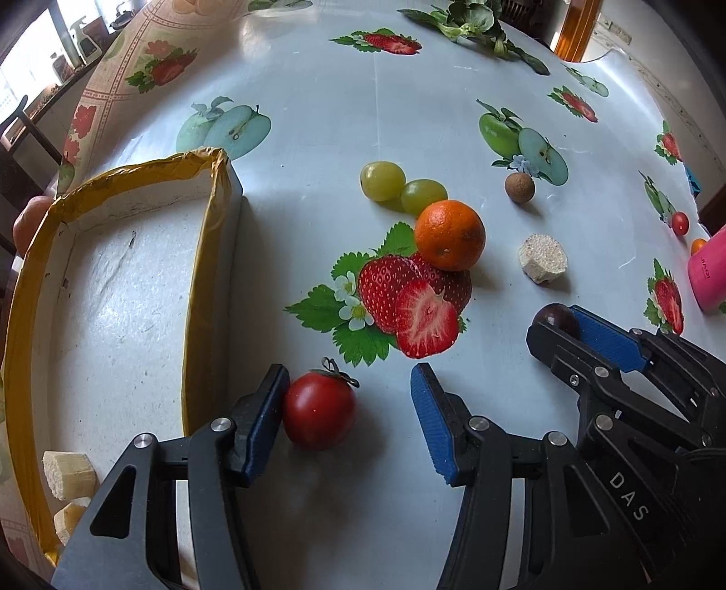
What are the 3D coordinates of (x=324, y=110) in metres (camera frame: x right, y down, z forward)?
(-0.019, -0.144, 0.178)

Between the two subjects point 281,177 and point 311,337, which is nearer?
point 311,337

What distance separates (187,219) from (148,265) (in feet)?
0.131

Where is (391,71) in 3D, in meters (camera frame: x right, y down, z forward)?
(0.038, -0.199, 0.185)

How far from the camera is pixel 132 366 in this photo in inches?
4.88

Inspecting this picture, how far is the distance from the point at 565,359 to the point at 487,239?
3.31 inches

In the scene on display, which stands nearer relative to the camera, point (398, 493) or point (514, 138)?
point (398, 493)

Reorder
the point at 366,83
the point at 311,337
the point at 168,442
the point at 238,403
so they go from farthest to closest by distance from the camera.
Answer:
the point at 366,83 → the point at 311,337 → the point at 238,403 → the point at 168,442

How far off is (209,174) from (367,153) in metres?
0.103

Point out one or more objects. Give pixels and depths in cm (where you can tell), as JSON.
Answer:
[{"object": "brown longan", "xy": [520, 186], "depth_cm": 14.6}, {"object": "yellow-rimmed tray", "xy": [200, 254], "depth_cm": 10.2}, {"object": "red cherry tomato", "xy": [319, 411], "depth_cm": 9.7}, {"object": "small red fruit", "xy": [679, 223]}, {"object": "pink cup", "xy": [708, 277]}, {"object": "pale round slice", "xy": [543, 259], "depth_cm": 12.8}]

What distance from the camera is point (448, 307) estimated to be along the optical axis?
13.6 centimetres

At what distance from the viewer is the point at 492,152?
171 millimetres

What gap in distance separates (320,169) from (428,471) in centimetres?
18.2

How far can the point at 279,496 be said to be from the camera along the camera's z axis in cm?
10.4

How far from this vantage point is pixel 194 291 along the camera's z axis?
9.6cm

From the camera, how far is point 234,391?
0.404 ft

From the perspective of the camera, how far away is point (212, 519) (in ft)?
0.135

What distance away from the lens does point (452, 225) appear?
0.116m
